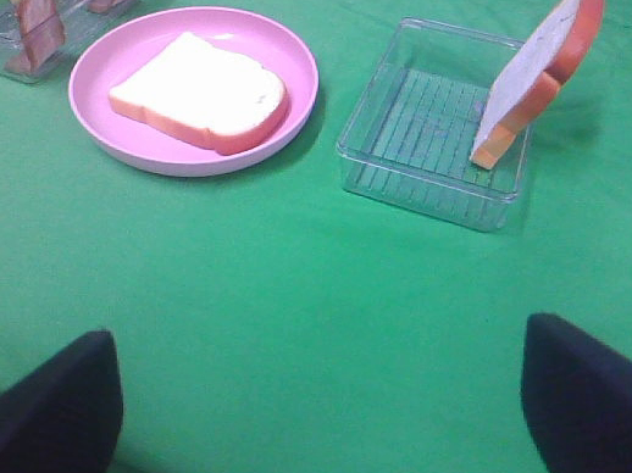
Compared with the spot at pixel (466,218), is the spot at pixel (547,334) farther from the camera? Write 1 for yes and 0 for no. 0
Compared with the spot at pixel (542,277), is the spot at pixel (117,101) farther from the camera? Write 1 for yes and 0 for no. 1
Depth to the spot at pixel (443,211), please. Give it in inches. 18.2
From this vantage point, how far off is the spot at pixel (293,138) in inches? 20.1
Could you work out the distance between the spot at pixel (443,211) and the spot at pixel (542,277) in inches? 3.3
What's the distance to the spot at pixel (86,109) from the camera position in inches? 19.4
